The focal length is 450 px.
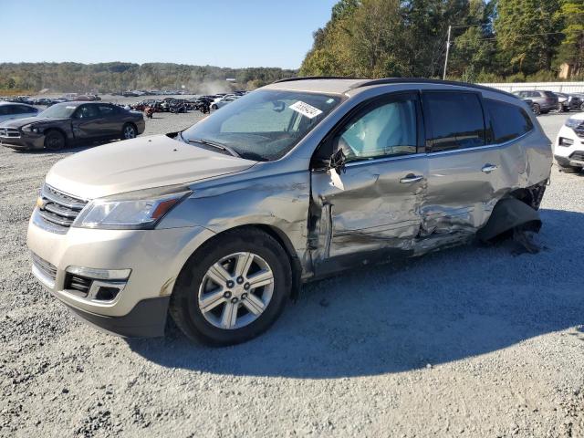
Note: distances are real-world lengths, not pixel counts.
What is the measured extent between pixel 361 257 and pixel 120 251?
1.88 m

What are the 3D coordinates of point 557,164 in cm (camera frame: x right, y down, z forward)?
(581, -118, 978)

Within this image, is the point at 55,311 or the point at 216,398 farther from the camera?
the point at 55,311

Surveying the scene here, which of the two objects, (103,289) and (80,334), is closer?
(103,289)

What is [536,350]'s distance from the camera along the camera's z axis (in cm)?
316

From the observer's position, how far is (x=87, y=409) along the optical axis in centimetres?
251

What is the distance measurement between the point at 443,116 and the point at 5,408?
3916mm

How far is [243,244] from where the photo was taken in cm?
296

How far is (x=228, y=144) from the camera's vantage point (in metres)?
3.59

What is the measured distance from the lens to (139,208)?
2688mm

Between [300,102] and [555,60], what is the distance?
82.5 m

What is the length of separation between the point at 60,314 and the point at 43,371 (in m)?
0.75

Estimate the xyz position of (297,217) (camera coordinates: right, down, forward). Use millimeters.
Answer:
(42, -10, 3207)

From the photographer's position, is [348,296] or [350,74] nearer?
[348,296]

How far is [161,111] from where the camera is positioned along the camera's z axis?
36.8 meters

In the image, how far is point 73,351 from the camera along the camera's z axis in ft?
9.93

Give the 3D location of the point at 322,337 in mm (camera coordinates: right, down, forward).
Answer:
(221, 856, 3246)

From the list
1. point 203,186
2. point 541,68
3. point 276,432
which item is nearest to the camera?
point 276,432

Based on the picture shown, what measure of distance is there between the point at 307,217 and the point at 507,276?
91.8 inches

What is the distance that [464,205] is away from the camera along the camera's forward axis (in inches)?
167

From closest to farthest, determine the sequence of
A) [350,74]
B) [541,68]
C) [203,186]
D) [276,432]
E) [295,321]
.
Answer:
[276,432]
[203,186]
[295,321]
[350,74]
[541,68]

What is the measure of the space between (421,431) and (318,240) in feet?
4.75

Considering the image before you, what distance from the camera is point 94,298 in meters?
2.71
